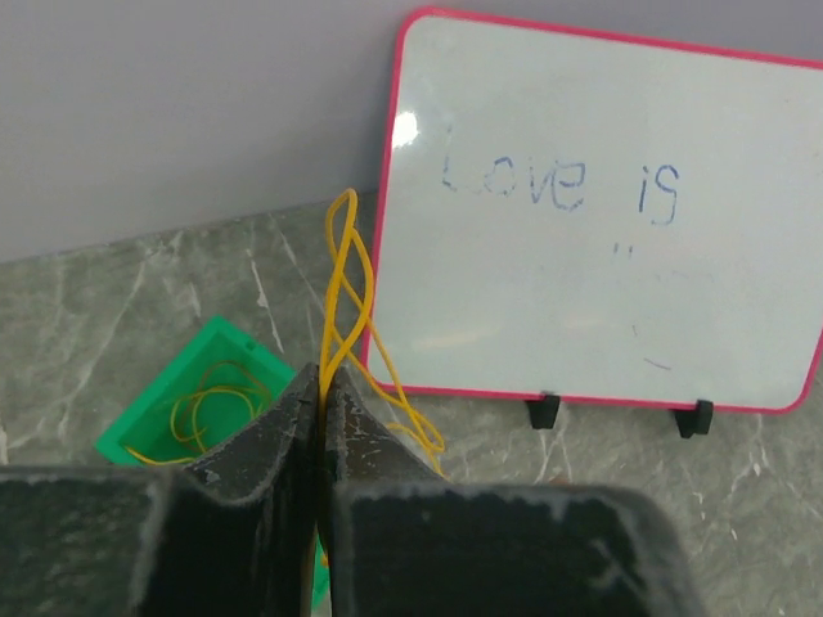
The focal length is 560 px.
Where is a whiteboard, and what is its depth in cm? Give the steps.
Location: (629, 179)
Endpoints: (601, 402), (652, 40)
Size in the image = √((652 − 601)² + (402 − 40)²) = 366 px
True size ≈ 29.7 cm
Depth = focal length × true size / size in the image = 560 × 29.7 / 366 = 45.4 cm
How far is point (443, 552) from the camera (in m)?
0.031
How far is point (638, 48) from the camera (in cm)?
41.9
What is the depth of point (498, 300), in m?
0.463
